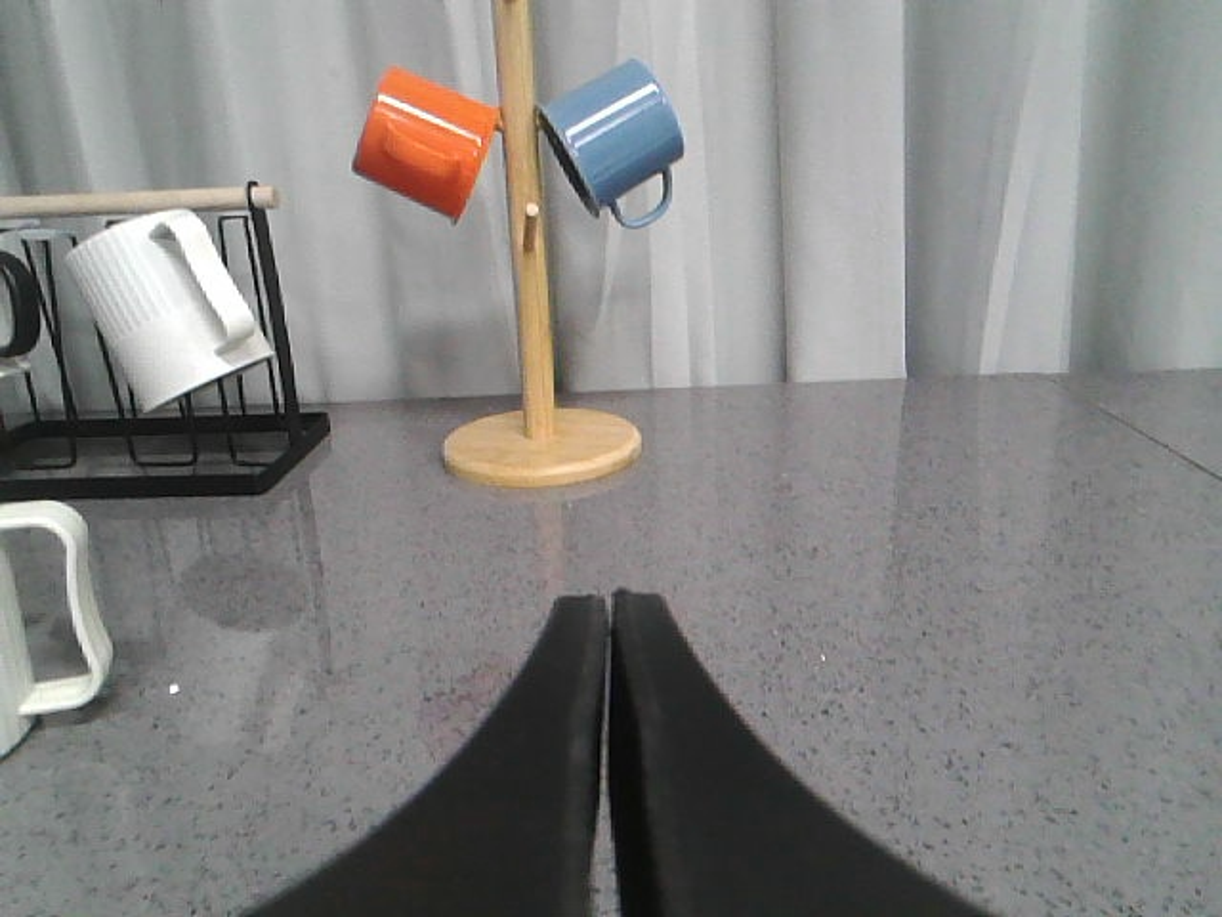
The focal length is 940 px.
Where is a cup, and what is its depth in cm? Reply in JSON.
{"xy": [172, 314], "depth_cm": 54.7}
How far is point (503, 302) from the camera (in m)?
0.775
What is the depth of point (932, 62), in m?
0.703
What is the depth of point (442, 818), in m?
0.068
